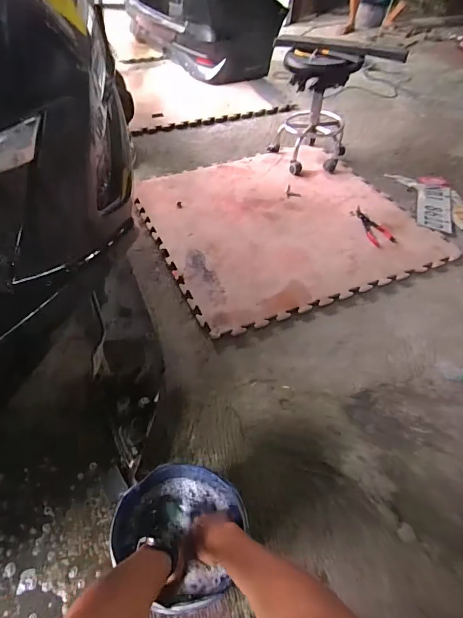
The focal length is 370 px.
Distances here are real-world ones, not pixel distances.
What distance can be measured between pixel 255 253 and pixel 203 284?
0.875ft

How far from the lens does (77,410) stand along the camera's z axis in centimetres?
97.5

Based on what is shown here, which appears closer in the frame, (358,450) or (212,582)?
(212,582)

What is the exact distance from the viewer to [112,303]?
118.4 centimetres

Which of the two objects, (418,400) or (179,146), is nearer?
(418,400)

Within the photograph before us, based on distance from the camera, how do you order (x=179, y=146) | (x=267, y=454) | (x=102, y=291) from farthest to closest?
(x=179, y=146) > (x=102, y=291) > (x=267, y=454)

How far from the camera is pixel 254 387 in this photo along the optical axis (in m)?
1.02

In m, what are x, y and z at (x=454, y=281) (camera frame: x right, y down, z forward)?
(0.814, -0.098, 1.424)

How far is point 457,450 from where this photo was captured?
0.94m

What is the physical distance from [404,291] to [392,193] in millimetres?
661

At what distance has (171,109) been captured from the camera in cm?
235.0

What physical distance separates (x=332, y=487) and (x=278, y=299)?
0.60m

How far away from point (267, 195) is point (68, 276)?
125.8 centimetres

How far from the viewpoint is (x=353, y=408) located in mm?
1043

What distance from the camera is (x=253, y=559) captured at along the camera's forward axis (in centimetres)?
49.2

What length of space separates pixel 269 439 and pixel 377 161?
1544 millimetres

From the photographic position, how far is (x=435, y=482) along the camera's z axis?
0.91 meters

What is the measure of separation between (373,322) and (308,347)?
0.855ft

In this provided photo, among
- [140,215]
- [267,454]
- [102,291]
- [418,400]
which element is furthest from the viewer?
[140,215]

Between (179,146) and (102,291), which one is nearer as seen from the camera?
(102,291)

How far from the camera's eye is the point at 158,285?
4.326ft

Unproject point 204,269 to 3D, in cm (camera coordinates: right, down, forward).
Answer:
(-10.6, -14.4, 135.5)

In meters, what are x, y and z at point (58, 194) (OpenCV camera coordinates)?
(-0.310, -0.203, 0.647)
